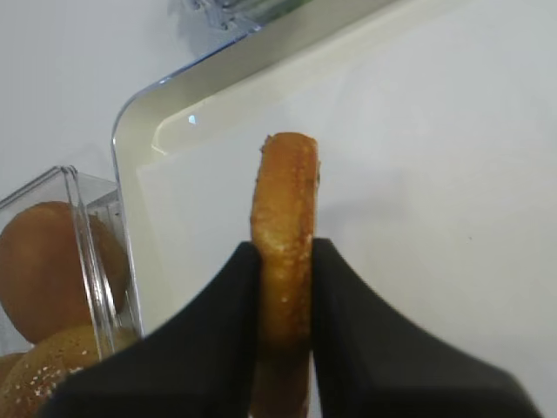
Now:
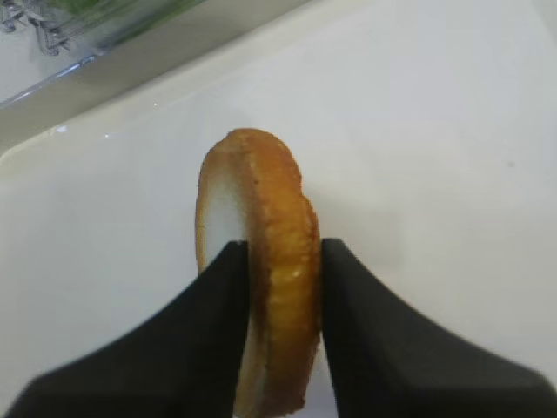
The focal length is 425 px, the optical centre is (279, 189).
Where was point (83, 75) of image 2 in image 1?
[241, 48]
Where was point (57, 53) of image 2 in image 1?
[226, 28]
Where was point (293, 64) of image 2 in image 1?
[448, 28]
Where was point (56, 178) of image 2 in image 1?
[212, 143]
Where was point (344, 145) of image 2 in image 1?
[504, 107]
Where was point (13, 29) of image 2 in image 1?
[199, 6]
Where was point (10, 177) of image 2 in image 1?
[169, 142]
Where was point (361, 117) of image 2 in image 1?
[523, 78]
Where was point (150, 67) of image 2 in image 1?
[301, 38]
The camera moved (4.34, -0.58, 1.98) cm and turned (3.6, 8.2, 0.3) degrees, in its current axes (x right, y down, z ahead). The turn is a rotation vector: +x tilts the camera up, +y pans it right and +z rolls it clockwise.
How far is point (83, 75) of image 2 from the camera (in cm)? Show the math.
Same point in image 1: (241, 48)
Lens distortion: small
Corrected for the turn = (241, 48) rotated by (-3.6, -8.2, -0.3) degrees = (179, 75)
Parallax in x = 179 − 83 = 96 px
Pixels from centre = 179 − 279 = -100 px
Depth = (focal length × move right − pixels from centre × move ahead) ÷ parallax = (425 × 4.34 − (-100) × 1.98) ÷ 96 = (1844.5 − (-198)) ÷ 96 = 2042.5 ÷ 96 = 21.3 cm
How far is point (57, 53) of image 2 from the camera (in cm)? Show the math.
Same point in image 1: (226, 28)
Lens distortion: small
Corrected for the turn = (226, 28) rotated by (-3.6, -8.2, -0.3) degrees = (164, 54)
Parallax in x = 164 − 57 = 107 px
Pixels from centre = 164 − 279 = -115 px
Depth = (focal length × move right − pixels from centre × move ahead) ÷ parallax = (425 × 4.34 − (-115) × 1.98) ÷ 107 = (1844.5 − (-227.7)) ÷ 107 = 2072.2 ÷ 107 = 19.4 cm
